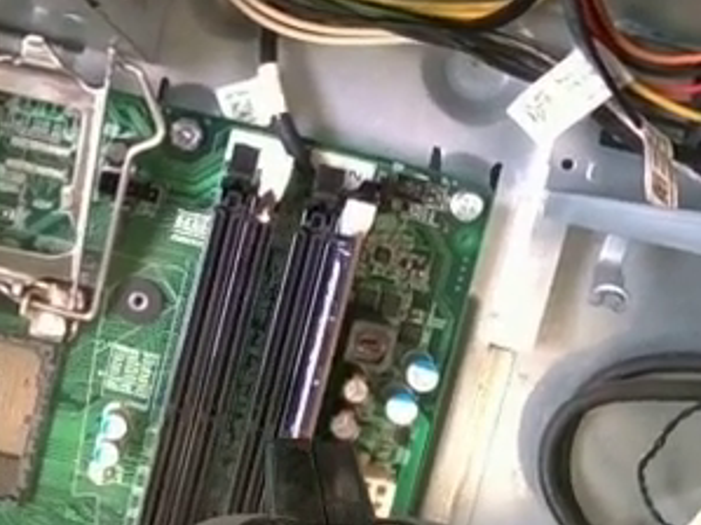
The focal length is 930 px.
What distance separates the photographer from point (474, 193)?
0.767 feet

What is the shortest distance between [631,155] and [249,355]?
0.359 ft

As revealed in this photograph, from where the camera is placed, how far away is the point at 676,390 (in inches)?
9.79

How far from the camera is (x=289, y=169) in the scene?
0.218 meters

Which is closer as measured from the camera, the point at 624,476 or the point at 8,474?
the point at 8,474

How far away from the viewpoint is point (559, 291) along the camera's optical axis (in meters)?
0.255

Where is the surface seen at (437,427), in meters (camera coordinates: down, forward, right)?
(0.044, 0.252, 0.022)

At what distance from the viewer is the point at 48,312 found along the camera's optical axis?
22.4 centimetres

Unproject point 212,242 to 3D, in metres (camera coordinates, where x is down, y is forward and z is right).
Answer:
(-0.005, 0.223, -0.034)

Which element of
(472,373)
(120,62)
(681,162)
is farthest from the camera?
(472,373)

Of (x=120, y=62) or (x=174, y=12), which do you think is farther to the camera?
(x=174, y=12)

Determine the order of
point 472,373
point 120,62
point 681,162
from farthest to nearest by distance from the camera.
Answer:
point 472,373 → point 681,162 → point 120,62

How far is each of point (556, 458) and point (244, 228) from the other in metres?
0.105

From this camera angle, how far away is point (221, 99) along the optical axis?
0.233 metres

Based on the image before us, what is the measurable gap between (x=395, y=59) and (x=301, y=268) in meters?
0.059

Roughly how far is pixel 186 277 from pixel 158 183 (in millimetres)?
25

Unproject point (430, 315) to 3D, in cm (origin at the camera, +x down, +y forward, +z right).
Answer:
(1.3, 23.9, 1.9)

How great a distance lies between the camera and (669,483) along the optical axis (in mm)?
267

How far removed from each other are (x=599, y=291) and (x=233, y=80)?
0.110m

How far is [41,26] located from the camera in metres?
0.178

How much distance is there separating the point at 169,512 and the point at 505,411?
93mm

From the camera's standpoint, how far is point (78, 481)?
233mm

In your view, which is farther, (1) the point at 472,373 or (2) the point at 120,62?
(1) the point at 472,373
